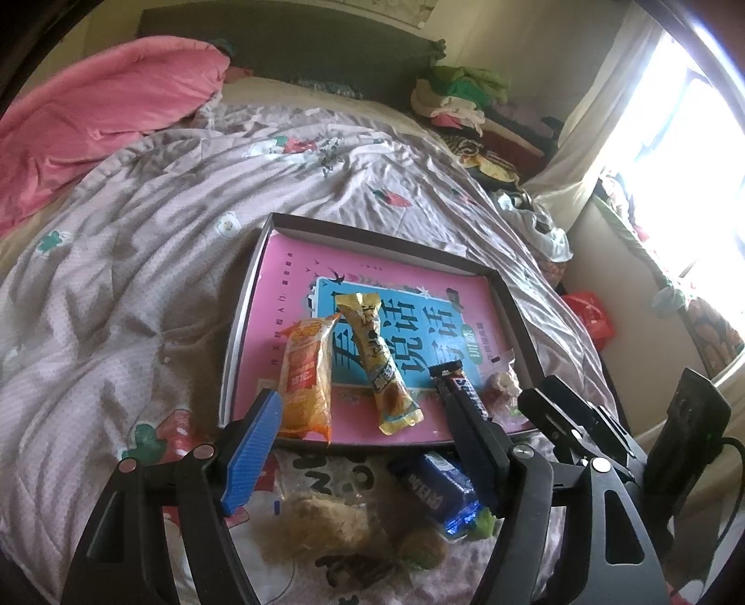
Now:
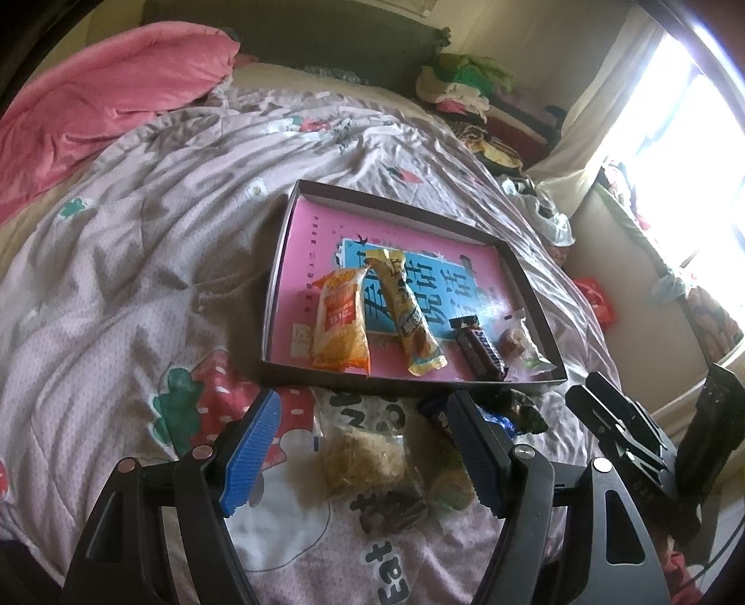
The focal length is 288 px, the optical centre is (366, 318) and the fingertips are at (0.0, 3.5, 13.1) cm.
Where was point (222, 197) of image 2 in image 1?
[192, 234]
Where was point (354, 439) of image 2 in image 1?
[313, 507]
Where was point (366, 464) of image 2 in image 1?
[325, 532]
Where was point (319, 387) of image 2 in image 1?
[282, 449]
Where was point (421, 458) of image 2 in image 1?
[389, 520]
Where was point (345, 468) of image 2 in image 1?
[304, 534]
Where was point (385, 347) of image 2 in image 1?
[356, 402]
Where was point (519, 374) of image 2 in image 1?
[504, 423]
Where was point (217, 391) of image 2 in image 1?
[177, 453]
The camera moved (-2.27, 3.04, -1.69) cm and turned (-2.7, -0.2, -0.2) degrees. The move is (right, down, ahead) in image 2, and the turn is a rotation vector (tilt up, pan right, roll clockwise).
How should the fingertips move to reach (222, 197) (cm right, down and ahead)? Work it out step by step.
Match in image 1: (192, 234)
Lens distortion: too large to triangulate
Depth by eye ≈ 25.1 cm
Right of the camera ≈ -14.9 cm
Down from the camera ≈ -12.5 cm
From the fingertips = (right, down, depth) − fingertips = (-14.9, -12.5, 25.1) − (0.0, 3.5, 13.1) = (-14.9, -16.0, 12.0) cm
If I closed now, would that point be between the fingertips? no
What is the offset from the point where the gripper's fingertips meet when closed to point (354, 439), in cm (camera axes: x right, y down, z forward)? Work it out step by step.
Match in image 1: (313, 507)
Lens distortion: too large to triangulate
Depth by eye ≈ 15.9 cm
Right of the camera ≈ -0.7 cm
Down from the camera ≈ 7.1 cm
From the fingertips = (right, down, depth) − fingertips = (-0.7, 7.1, 15.9) − (0.0, 3.5, 13.1) = (-0.7, 3.6, 2.8) cm
If I closed now, would that point be between the fingertips? no
